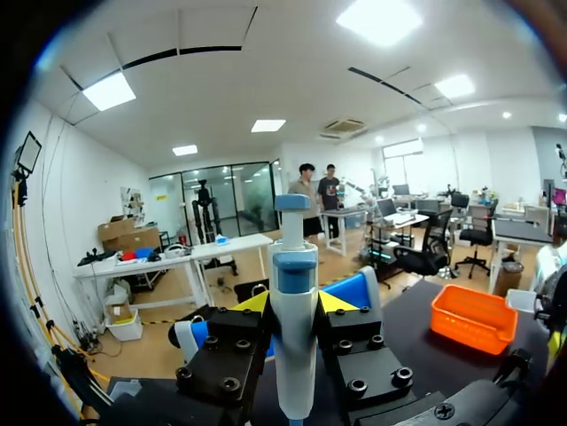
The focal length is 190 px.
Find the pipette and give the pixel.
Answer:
[294, 337]

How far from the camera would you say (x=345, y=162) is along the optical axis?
208.01 inches

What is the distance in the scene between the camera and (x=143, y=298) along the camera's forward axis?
195.9 centimetres

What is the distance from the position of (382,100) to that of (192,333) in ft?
11.717

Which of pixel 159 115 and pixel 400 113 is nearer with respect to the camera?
pixel 159 115

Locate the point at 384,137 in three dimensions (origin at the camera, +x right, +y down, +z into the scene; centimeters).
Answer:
(249.3, -232.9, 435.3)

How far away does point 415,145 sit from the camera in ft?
14.366

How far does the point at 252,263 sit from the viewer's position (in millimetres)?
3372

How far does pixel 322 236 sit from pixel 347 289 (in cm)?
440.9

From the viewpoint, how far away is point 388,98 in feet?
7.730

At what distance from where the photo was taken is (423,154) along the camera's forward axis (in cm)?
420.0

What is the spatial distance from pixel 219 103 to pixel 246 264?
2.743m

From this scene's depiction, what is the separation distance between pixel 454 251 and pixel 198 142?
18.251ft

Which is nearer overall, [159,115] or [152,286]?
[159,115]

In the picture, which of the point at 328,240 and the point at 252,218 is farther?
the point at 252,218

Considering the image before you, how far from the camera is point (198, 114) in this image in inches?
92.35

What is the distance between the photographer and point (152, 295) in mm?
2078

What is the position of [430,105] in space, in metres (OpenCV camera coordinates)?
(2.536, -2.165, 2.270)
